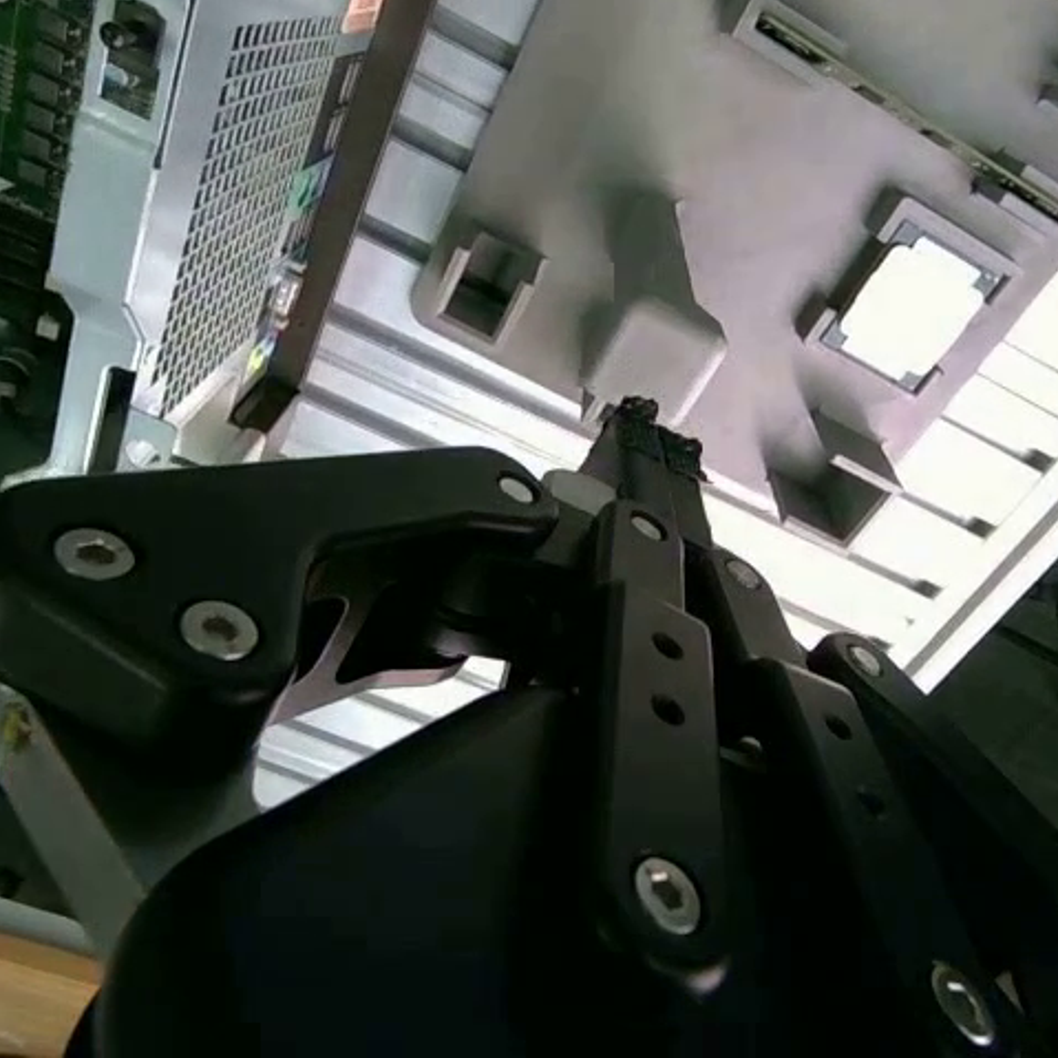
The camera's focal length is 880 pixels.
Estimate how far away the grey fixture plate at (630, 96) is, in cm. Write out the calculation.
Actual span ≈ 21.6 cm
Edges: (521, 53), (1025, 305)
Apparent span = √((1025 − 521)² + (305 − 53)²) = 563 px
Distance = focal length × actual span / apparent span = 880 × 21.6 / 563 = 33.8 cm
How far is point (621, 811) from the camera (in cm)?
6.9
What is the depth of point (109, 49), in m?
0.164
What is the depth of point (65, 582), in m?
0.070
